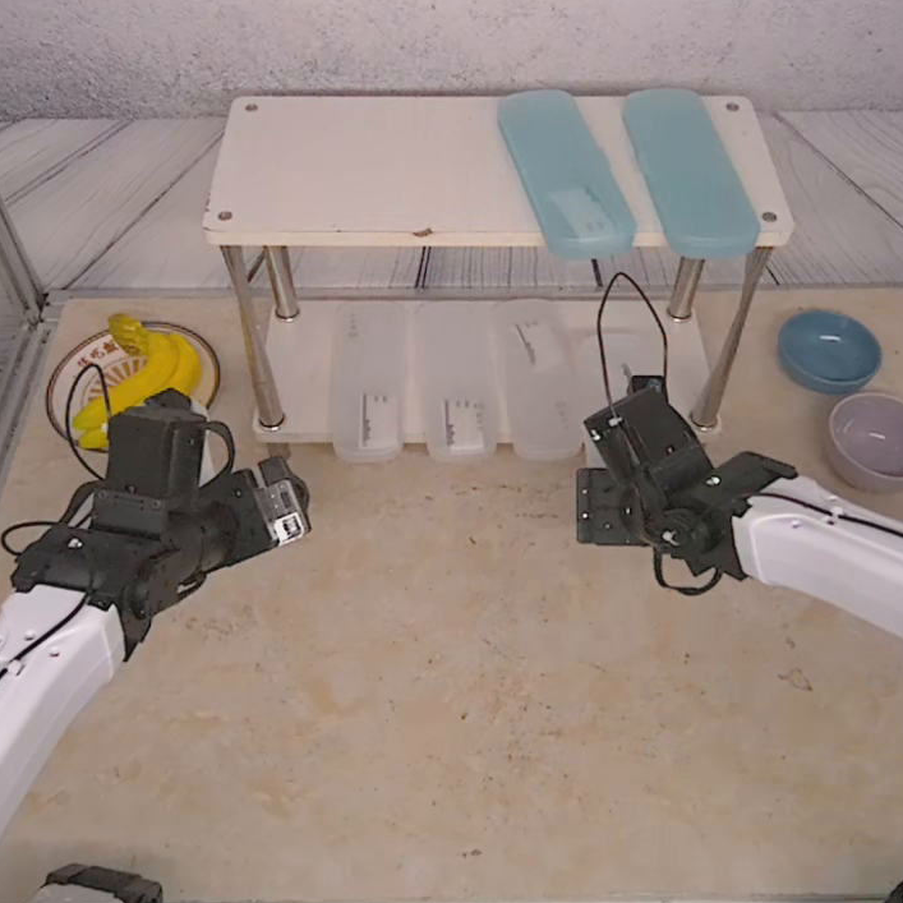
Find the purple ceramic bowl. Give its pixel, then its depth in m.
(881, 443), 1.051 m
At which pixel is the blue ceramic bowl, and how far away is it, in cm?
(827, 350), 114.8 cm
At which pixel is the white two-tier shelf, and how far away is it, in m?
(399, 289), 1.272 m
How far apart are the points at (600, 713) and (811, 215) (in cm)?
66.7
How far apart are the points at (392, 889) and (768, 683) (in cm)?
38.9
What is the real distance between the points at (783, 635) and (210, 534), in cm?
57.2
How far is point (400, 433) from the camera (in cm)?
100.6
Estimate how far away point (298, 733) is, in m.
0.88
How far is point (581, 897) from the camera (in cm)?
79.6
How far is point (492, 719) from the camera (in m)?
0.89
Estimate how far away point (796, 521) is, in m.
0.60
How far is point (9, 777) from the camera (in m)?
0.47
